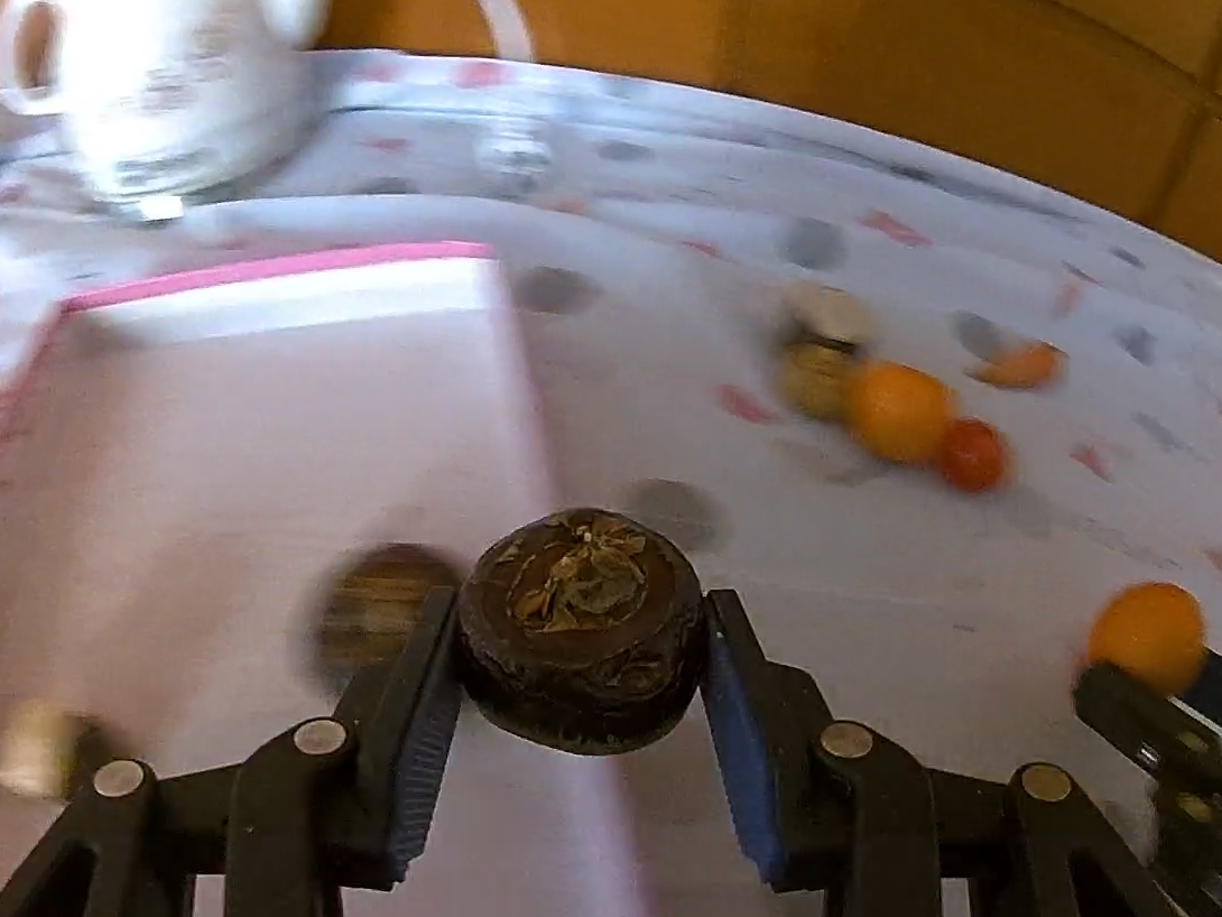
Which direction, right or left as seen in the image, should the orange at pixel column 899, row 414 be nudged to get it closer to the dark round fruit at pixel column 582, row 611? Answer in JSON.
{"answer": "left"}
Would an on-camera flash light the white kettle more strongly than the dark round fruit at pixel column 582, row 611? Answer in JSON.
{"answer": "no"}
Sorting objects by depth in ascending order, with depth measured from the camera, which comes last, the dark round fruit at pixel column 582, row 611 or the orange at pixel column 899, row 414? Answer in JSON.
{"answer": "the orange"}
Scanning the photo bottom row first and moving up, which gets encountered later, the dark round fruit at pixel column 582, row 611 or the white kettle? Answer in JSON.
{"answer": "the white kettle"}
Which side of the frame, right or left, holds the orange at pixel column 899, row 414? Answer in JSON.
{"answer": "right"}
Would the white kettle be on the right or left hand side of a person looking over the camera's shoulder? Answer in JSON.
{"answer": "left"}
